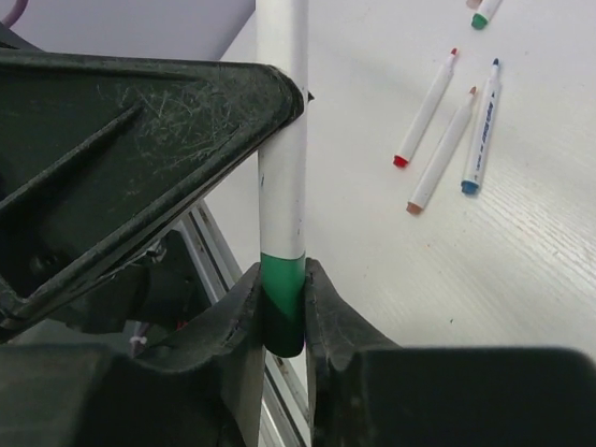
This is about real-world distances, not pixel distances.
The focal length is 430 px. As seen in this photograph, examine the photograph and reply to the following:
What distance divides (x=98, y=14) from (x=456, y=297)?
21.47 inches

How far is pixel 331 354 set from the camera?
0.235ft

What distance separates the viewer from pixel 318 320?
0.300 feet

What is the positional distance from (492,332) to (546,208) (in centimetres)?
8.9

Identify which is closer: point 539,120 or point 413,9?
point 539,120

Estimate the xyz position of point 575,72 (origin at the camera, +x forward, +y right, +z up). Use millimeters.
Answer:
(289, 193, 105)

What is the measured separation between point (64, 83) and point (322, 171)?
0.327m

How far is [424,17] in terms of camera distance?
391mm

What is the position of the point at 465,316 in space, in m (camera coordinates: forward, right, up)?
(0.289, 0.115, -0.064)

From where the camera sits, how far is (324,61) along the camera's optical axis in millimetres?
466

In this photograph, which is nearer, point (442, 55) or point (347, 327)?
point (347, 327)

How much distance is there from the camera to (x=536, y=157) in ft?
0.950

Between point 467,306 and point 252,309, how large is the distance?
232 mm

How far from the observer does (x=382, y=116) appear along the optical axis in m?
0.389

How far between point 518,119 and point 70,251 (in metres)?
0.307

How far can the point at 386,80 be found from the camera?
400 mm

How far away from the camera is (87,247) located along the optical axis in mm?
104

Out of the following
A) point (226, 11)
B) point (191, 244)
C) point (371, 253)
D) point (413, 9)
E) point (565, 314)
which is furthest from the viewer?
point (226, 11)

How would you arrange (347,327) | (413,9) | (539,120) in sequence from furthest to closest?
(413,9) > (539,120) > (347,327)

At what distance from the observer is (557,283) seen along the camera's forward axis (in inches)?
10.20

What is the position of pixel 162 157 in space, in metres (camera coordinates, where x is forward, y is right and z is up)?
(0.101, -0.032, 0.016)

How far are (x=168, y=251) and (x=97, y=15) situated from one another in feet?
1.044

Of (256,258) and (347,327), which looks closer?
(347,327)
